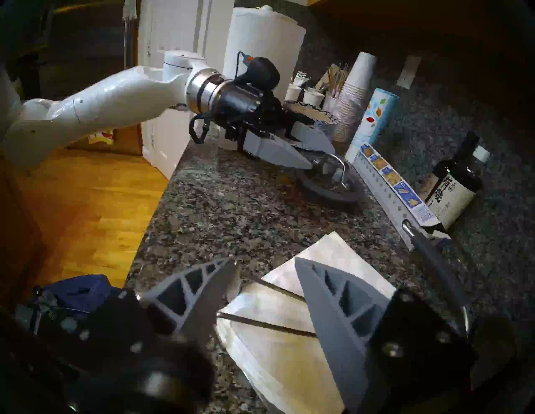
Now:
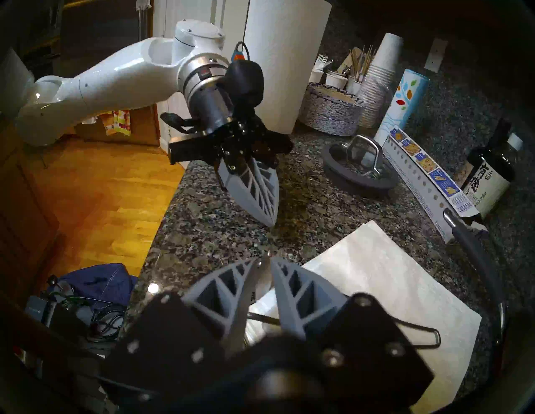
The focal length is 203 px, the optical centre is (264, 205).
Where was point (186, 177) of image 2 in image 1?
[167, 192]
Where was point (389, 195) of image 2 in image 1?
[358, 206]
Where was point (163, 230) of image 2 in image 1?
[146, 243]
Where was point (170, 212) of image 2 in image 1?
[152, 226]
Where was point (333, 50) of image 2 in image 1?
[312, 67]
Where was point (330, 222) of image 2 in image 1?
[300, 233]
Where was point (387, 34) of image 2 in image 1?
[361, 53]
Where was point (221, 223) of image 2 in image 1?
[199, 235]
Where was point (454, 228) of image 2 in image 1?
[412, 237]
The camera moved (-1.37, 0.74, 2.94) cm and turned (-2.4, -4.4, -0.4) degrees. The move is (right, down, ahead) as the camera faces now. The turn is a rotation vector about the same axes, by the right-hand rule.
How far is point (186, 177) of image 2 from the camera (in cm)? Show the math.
In image 1: (167, 192)
Lens distortion: small
Without the rotation = (167, 192) rotated by (2.4, 4.4, 0.4) degrees = (185, 183)
Disparity in y = 183 − 177 = 6 px, too small to triangulate
Depth ≈ 30.8 cm
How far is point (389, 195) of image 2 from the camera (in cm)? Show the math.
In image 1: (358, 206)
Lens distortion: too large to triangulate
Depth ≈ 37.0 cm
